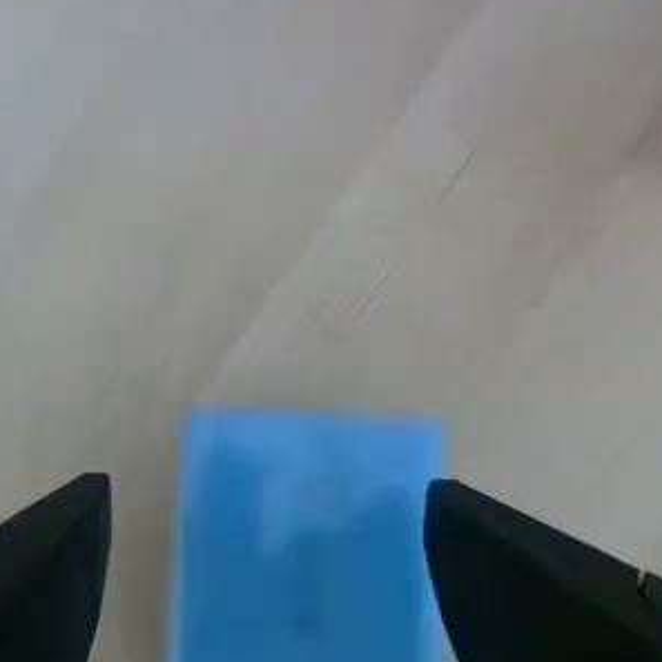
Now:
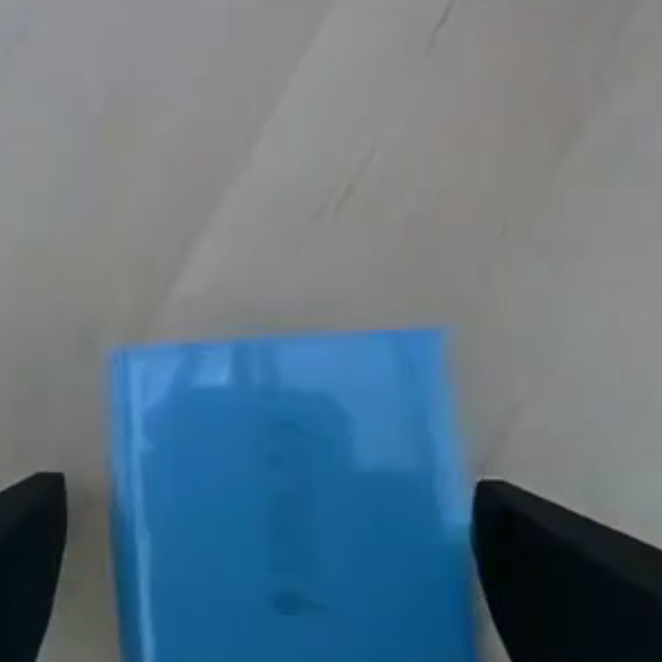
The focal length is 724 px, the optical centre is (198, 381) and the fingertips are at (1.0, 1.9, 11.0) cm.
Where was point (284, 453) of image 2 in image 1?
[302, 506]
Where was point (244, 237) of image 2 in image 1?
[280, 328]
